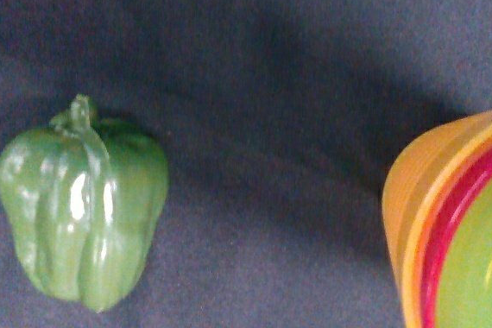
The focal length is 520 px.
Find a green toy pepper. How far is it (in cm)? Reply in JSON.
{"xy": [83, 180], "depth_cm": 14.5}
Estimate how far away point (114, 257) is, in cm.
15.0
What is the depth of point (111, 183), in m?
0.145
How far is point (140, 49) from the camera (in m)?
0.187
